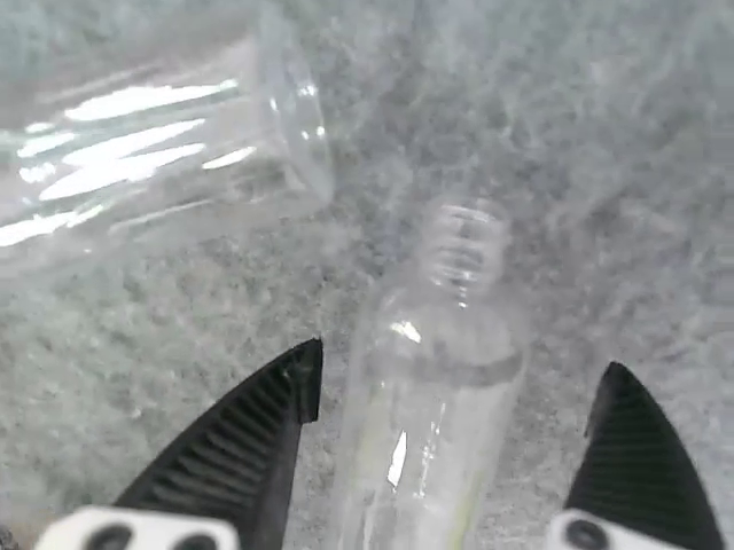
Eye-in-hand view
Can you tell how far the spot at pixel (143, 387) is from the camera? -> 167mm
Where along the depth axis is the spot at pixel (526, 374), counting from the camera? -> 157mm
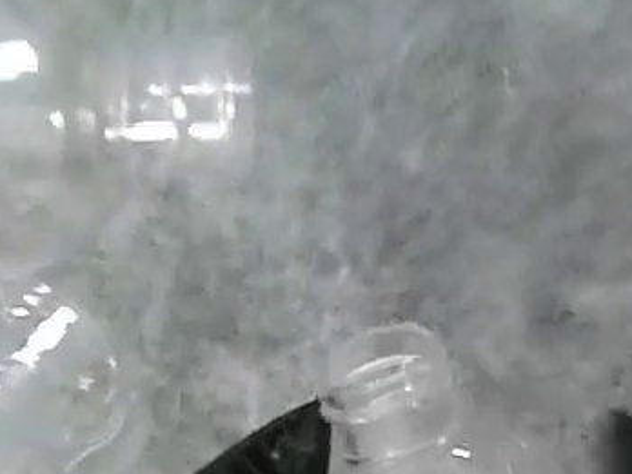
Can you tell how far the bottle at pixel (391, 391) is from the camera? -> 139mm
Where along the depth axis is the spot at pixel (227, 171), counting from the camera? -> 133mm
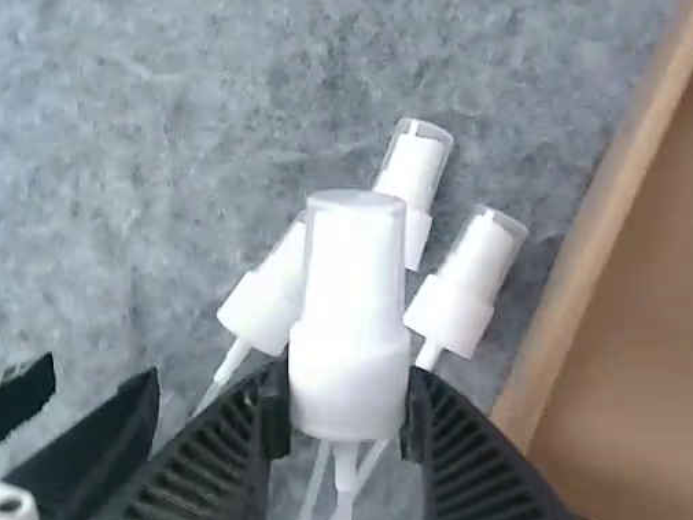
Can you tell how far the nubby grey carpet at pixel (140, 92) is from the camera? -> 230mm
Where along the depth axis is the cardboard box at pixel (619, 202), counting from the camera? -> 128mm
